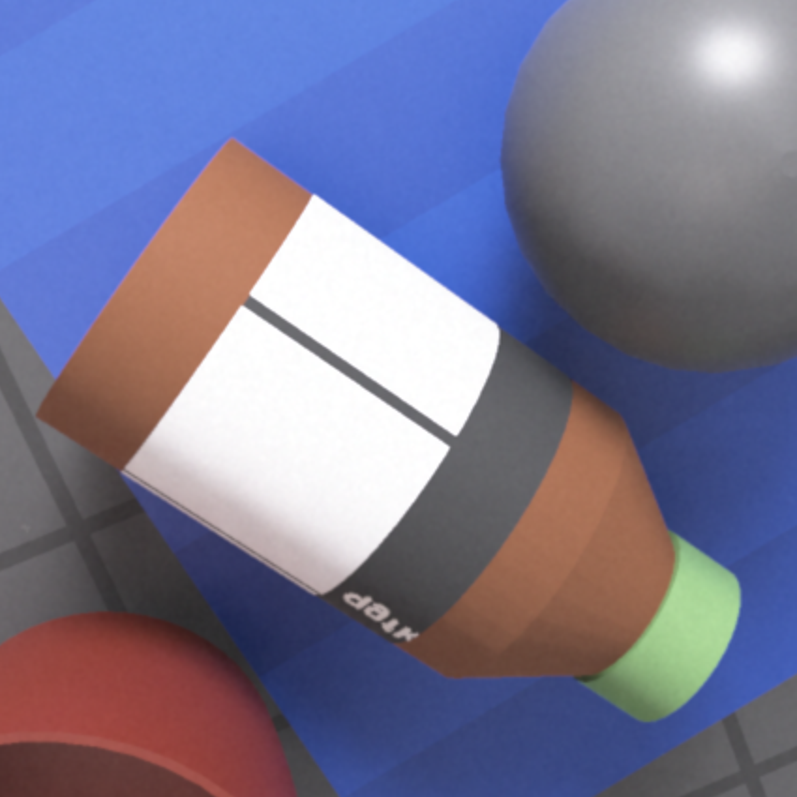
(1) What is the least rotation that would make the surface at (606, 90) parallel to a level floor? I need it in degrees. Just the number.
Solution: 50
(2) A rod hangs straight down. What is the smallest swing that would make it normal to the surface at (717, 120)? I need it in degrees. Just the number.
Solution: 23
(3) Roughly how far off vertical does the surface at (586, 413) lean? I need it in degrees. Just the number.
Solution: 24
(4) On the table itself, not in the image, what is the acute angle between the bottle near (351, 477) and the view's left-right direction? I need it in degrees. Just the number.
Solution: 35
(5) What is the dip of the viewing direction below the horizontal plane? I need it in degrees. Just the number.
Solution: 78
